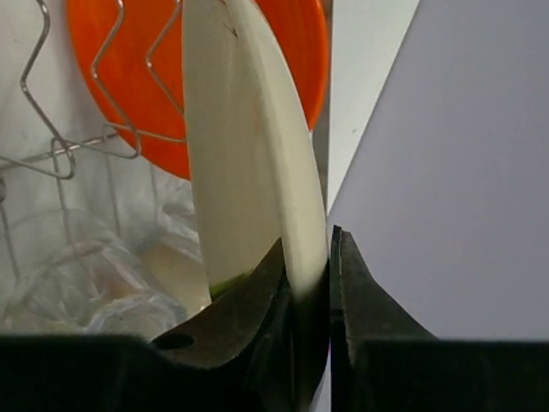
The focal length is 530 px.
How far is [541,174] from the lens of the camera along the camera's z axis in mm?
419

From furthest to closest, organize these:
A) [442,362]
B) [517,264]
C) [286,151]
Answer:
[517,264] → [286,151] → [442,362]

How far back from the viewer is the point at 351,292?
0.097m

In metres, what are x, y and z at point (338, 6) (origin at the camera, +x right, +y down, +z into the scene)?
(0.055, -0.172, 0.446)

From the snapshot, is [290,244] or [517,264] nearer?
[290,244]

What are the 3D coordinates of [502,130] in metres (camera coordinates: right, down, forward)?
(0.200, -0.066, 0.446)

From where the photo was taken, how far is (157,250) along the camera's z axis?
36.6cm

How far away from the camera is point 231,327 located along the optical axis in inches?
3.27

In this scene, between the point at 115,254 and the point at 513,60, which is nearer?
the point at 115,254

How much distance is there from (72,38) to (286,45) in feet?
0.424

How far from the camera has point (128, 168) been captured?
36.5 cm

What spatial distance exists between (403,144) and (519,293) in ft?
0.576

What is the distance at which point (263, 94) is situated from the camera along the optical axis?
11.9 centimetres

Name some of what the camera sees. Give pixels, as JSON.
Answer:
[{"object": "cream plate", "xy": [247, 151]}]

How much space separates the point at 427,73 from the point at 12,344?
1.686ft

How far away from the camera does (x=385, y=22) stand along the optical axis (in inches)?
19.60

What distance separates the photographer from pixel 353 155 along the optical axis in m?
0.539

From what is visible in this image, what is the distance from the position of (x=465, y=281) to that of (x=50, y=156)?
33.1 centimetres
